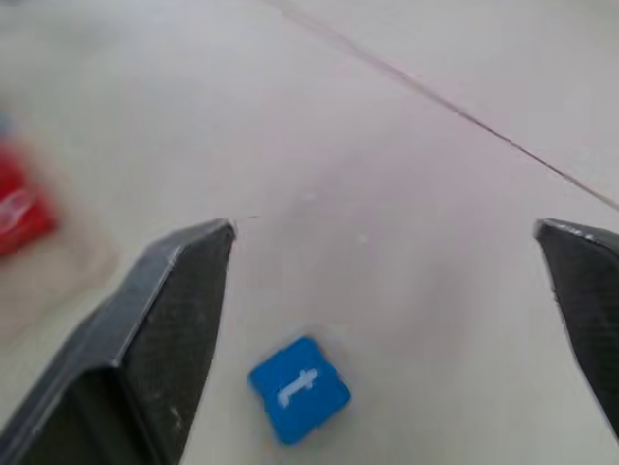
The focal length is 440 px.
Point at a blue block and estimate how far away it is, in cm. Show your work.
Pixel: (302, 390)
Edges: (274, 356), (321, 424)
Apparent size = √((321 − 274)² + (424 − 356)²) = 83 px
Actual size ≈ 2.9 cm
Distance from the camera = focal length × actual size / apparent size = 440 × 2.9 / 83 = 15.4 cm
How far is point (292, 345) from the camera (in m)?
0.161
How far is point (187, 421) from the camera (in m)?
0.071
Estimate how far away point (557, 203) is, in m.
0.208
